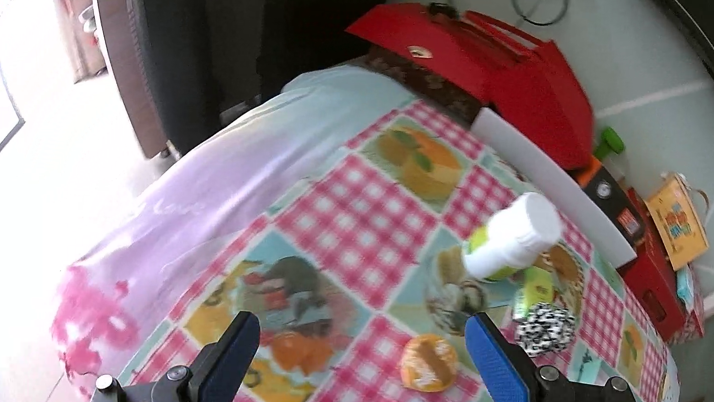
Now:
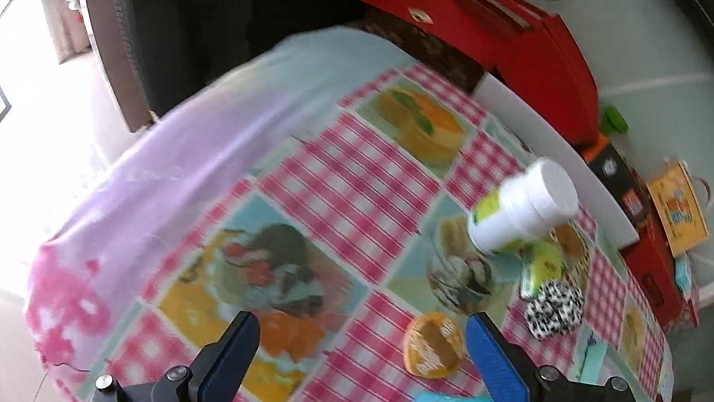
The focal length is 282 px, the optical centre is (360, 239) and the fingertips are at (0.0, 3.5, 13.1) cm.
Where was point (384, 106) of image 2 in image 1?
[386, 146]
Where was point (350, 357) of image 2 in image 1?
[355, 372]
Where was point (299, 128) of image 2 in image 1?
[309, 169]
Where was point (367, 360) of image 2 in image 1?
[370, 375]
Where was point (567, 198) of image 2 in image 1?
[549, 227]
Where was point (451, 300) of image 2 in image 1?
[447, 323]
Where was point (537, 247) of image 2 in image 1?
[528, 273]
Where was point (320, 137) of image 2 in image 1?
[328, 177]
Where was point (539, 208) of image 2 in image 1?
[523, 239]
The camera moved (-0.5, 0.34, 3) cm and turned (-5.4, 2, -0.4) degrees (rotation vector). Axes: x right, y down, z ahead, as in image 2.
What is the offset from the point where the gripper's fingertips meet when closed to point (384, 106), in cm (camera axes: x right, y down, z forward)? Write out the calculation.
In image 1: (386, 146)
Lens distortion: too large to triangulate
Depth ≈ 28.0 cm
Right of the camera ≈ 2.7 cm
Down from the camera ≈ -14.3 cm
Offset = (right, down, depth) - fingertips = (2.7, -14.3, 28.0) - (0.0, 3.5, 13.1) = (2.7, -17.8, 14.9) cm
Between the fingers? no
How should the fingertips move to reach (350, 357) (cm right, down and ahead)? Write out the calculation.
In image 1: (355, 372)
Lens distortion: too large to triangulate
Depth ≈ 18.6 cm
Right of the camera ≈ -0.7 cm
Down from the camera ≈ 8.3 cm
Offset = (right, down, depth) - fingertips = (-0.7, 8.3, 18.6) - (0.0, 3.5, 13.1) = (-0.7, 4.8, 5.5) cm
Between the fingers? no
